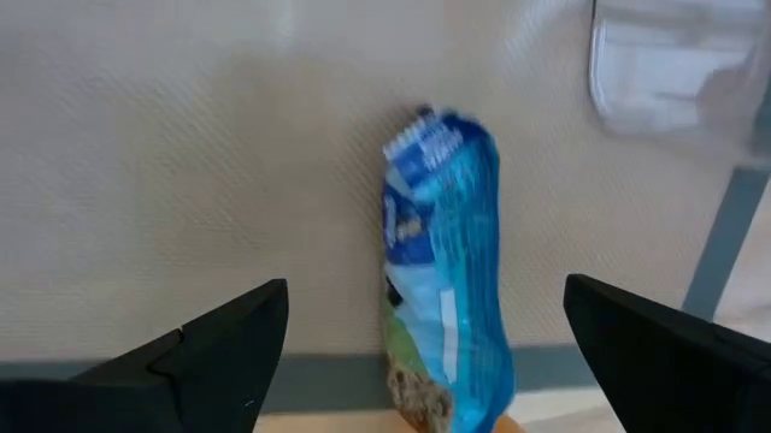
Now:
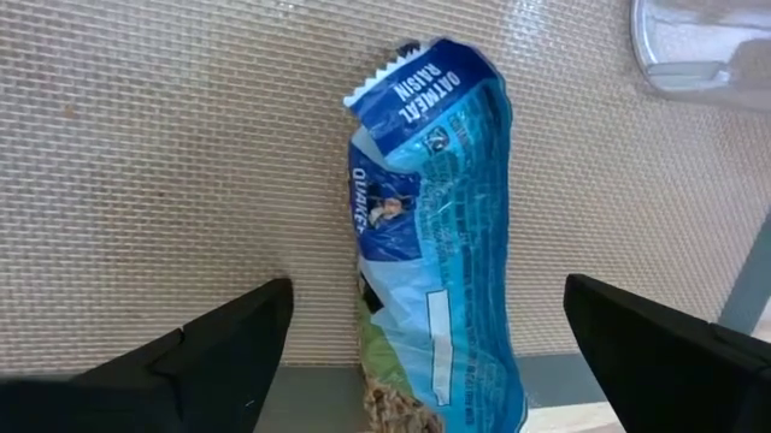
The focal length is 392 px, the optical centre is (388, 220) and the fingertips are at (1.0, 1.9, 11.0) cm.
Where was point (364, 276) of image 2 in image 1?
[389, 278]
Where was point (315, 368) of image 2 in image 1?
[346, 355]
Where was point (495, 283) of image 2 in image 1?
[491, 284]
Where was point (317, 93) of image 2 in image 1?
[350, 138]
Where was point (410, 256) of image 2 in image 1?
[426, 263]
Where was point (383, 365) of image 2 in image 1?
[404, 351]
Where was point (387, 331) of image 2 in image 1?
[407, 322]
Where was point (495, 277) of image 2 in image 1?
[490, 279]
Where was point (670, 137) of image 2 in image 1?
[625, 168]
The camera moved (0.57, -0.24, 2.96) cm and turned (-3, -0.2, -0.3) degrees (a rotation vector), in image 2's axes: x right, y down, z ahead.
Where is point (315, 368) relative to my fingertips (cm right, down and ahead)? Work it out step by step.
Same point in image 1: (346, 355)
Lens distortion: small
With the camera's turn undone = (346, 355) rotated by (3, 0.2, 0.3) degrees = (347, 332)
Shift in y = 332 - 368 = -36 px
Pixels from centre = 332 - 220 = 112 px
Depth = (focal length × move down - pixels from centre × move ahead) / shift = (392 × (-0.24) - 112 × 2.96) / (-36) = (-94.08 - 331.52) / (-36) = -425.6 / (-36) = 11.8 cm
Right of the camera = (x - centre x) × depth / focal length = (315 - 388) × 11.8 / 392 = -2.2 cm
Down from the camera = (y - centre y) × depth / focal length = (368 - 220) × 11.8 / 392 = 4.5 cm
Offset = (right, down, depth) - fingertips = (-2.2, 4.5, 11.8) - (1.0, 1.9, 11.0) = (-3.2, 2.6, 0.8) cm
Between the fingers? no
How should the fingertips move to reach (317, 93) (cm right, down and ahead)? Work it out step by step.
Same point in image 1: (350, 138)
Lens distortion: small
With the camera's turn undone = (350, 138) rotated by (3, 0.2, 0.3) degrees = (351, 116)
Shift in x = 351 - 317 = 34 px
Pixels from centre = 351 - 388 = -37 px
Depth = (focal length × move right - pixels from centre × move ahead) / shift = (392 × 0.57 - (-37) × 2.96) / 34 = (223.44 - (-109.52)) / 34 = 332.96 / 34 = 9.8 cm
Right of the camera = (x - centre x) × depth / focal length = (317 - 388) × 9.8 / 392 = -1.8 cm
Down from the camera = (y - centre y) × depth / focal length = (93 - 220) × 9.8 / 392 = -3.2 cm
Offset = (right, down, depth) - fingertips = (-1.8, -3.2, 9.8) - (1.0, 1.9, 11.0) = (-2.8, -5.1, -1.2) cm
Between the fingers? no
